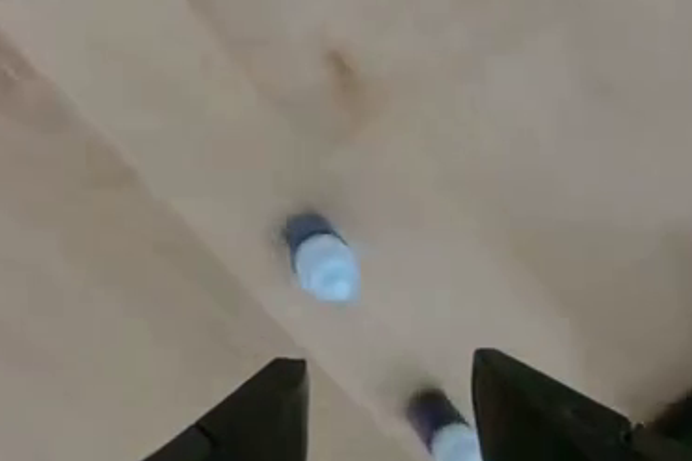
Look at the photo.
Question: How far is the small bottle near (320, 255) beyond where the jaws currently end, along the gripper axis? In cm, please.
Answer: ~9.4cm.

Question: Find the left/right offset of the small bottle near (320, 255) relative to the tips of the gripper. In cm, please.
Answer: Left: 1.4cm.

